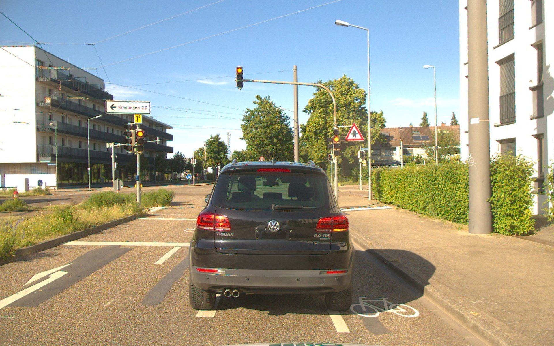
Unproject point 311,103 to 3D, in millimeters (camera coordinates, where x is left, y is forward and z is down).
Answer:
(-3306, 50882, -6968)

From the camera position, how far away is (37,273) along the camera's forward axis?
702 centimetres

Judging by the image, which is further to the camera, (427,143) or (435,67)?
(427,143)

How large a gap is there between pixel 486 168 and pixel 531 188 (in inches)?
39.9

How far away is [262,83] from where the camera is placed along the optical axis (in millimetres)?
19669

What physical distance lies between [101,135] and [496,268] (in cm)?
7087

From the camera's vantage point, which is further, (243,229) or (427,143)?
(427,143)

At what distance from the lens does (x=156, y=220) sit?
15.3m

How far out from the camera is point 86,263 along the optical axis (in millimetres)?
7760

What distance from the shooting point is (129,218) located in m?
14.9

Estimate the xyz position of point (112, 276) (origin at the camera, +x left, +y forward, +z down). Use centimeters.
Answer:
(251, 691, 151)

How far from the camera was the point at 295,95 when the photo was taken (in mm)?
51780

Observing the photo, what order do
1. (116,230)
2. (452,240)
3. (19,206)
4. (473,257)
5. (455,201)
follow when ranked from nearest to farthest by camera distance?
1. (473,257)
2. (452,240)
3. (116,230)
4. (455,201)
5. (19,206)

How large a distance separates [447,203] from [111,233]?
9241 millimetres

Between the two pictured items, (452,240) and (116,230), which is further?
(116,230)

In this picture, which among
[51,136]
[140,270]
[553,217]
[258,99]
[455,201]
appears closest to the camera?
[140,270]

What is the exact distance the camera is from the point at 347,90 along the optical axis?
5022 cm

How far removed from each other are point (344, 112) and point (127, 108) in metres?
33.3

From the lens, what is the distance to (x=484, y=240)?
9.72m

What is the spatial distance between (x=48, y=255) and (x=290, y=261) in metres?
5.91

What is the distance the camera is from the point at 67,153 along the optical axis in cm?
6306

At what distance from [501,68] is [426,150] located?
151 feet

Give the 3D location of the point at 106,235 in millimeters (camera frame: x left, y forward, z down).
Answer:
(4233, 11241, 1510)
